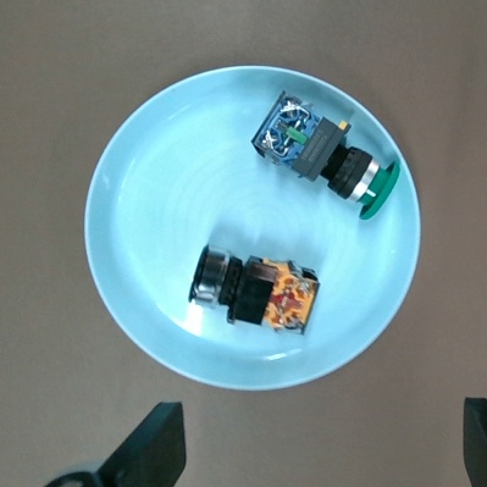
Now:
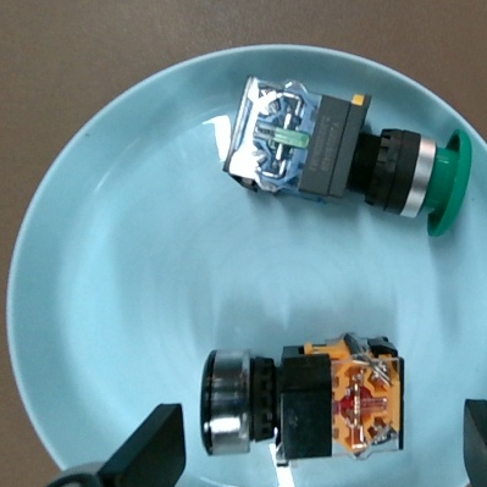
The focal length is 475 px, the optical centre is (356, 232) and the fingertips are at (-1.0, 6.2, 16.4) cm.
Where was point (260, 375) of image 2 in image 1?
[234, 267]
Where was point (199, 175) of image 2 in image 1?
[227, 133]
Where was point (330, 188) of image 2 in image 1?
[309, 172]
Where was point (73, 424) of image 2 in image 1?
[107, 265]
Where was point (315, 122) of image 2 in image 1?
[313, 131]
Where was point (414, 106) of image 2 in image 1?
[375, 138]
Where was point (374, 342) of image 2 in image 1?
[305, 269]
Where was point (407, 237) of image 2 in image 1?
[346, 214]
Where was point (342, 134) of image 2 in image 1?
[327, 143]
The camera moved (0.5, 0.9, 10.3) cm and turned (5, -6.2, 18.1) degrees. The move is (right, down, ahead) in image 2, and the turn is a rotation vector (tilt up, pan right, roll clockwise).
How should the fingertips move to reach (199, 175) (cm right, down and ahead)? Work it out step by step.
Same point in image 1: (227, 133)
Lens distortion: small
With the camera's turn undone = (227, 133) rotated by (-5, 6.2, -18.1) degrees = (264, 212)
Parallax in x = 264 − 199 = 65 px
Pixels from centre = 264 − 356 = -92 px
Depth = (focal length × move right − pixels from centre × move ahead) / parallax = (475 × 0.5 − (-92) × 10.3) / 65 = (237.5 − (-947.6)) / 65 = 1185.1 / 65 = 18.2 cm
Right of the camera = (x − centre x) × depth / focal length = (199 − 356) × 18.2 / 475 = -6.0 cm
Down from the camera = (y − centre y) × depth / focal length = (175 − 232) × 18.2 / 475 = -2.2 cm
From the fingertips = (right, down, depth) − fingertips = (-6.0, -2.2, 18.2) − (-1.0, 6.2, 16.4) = (-5.0, -8.4, 1.8) cm
Would closing now pinch that exact spot? no
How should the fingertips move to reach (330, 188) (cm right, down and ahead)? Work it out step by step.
Same point in image 1: (309, 172)
Lens distortion: small
With the camera's turn undone = (309, 172) rotated by (-5, 6.2, -18.1) degrees = (350, 223)
Parallax in y = 223 − 188 = 35 px
Pixels from centre = 223 − 232 = -9 px
Depth = (focal length × move down − pixels from centre × move ahead) / parallax = (475 × 0.9 − (-9) × 10.3) / 35 = (427.5 − (-92.7)) / 35 = 520.2 / 35 = 14.9 cm
Right of the camera = (x − centre x) × depth / focal length = (330 − 356) × 14.9 / 475 = -0.8 cm
Down from the camera = (y − centre y) × depth / focal length = (188 − 232) × 14.9 / 475 = -1.4 cm
From the fingertips = (right, down, depth) − fingertips = (-0.8, -1.4, 14.9) − (-1.0, 6.2, 16.4) = (0.2, -7.6, -1.5) cm
Would closing now pinch that exact spot? no
